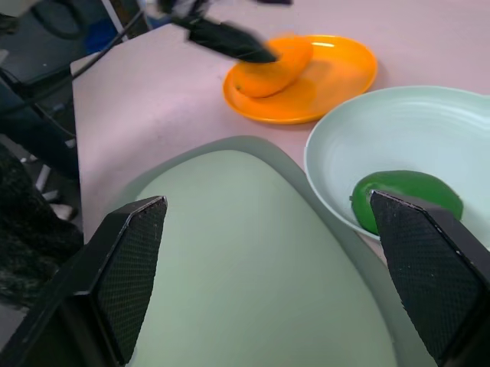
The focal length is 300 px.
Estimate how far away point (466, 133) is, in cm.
26.0
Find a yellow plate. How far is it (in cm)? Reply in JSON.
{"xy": [339, 74], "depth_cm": 36.2}
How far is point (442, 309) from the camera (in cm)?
6.6
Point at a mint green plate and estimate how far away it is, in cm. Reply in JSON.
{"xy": [431, 130], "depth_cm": 27.2}
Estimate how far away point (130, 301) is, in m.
0.07
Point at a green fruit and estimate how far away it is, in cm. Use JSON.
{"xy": [424, 186], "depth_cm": 19.2}
